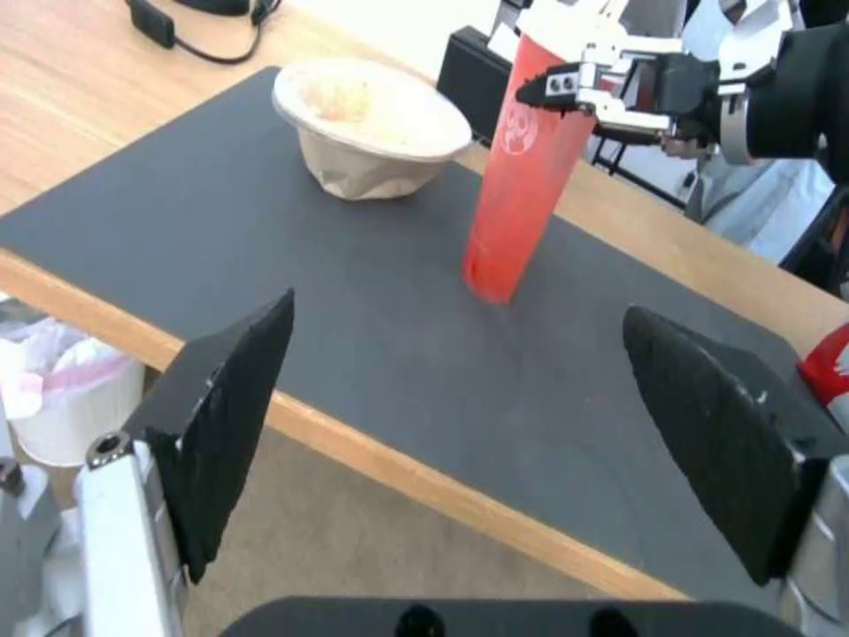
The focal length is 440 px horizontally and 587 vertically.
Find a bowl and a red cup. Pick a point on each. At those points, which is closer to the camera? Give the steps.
Bowl: at (372, 113), depth ≈ 46.7 cm
Red cup: at (538, 144), depth ≈ 32.8 cm
Comparison: 32.8 < 46.7
Closer to the camera: red cup
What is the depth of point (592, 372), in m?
0.395
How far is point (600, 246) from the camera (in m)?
0.572
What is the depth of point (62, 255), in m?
0.274
